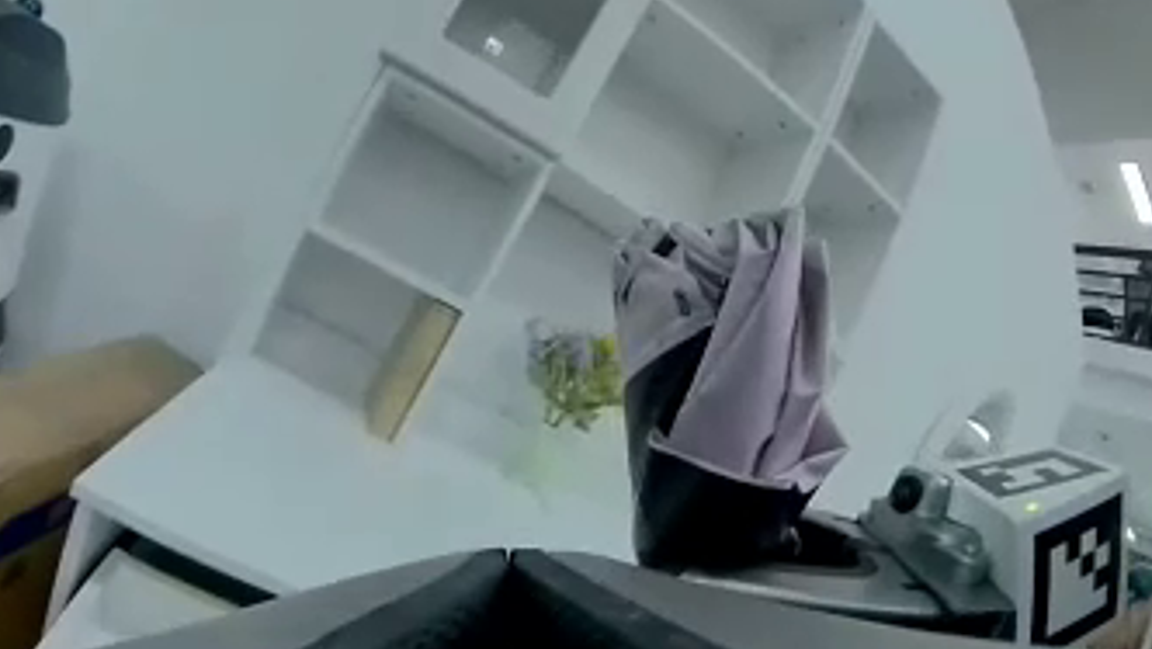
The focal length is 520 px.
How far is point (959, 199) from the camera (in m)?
1.302
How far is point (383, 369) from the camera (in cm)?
87.8
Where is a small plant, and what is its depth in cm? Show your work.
Position in the image: (577, 376)
Edges: (576, 331), (576, 425)
Size in the image = 425 - 331 = 94 px
Physical size ≈ 18.1 cm
Depth = focal length × physical size / size in the image = 520 × 18.1 / 94 = 100.1 cm
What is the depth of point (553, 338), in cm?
97.4
